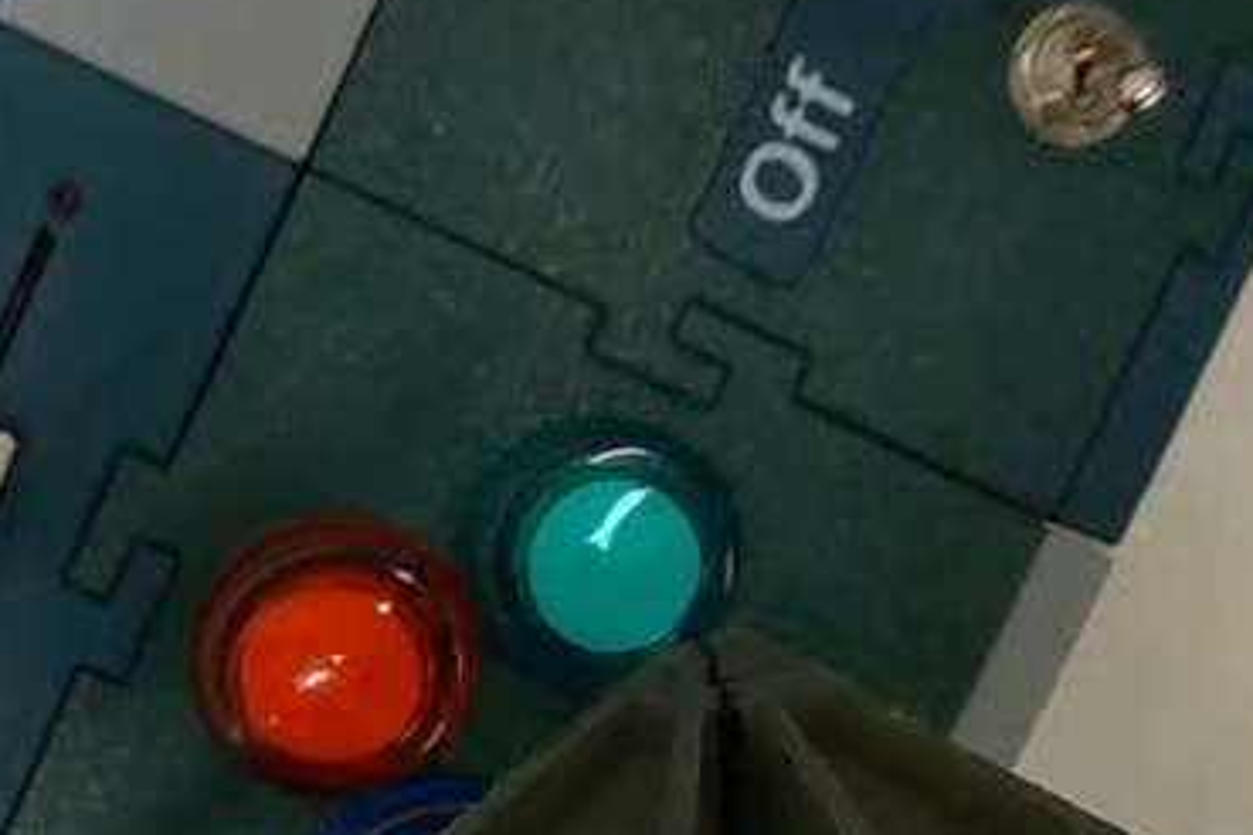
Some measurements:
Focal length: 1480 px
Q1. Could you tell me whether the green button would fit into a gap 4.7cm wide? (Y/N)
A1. Y

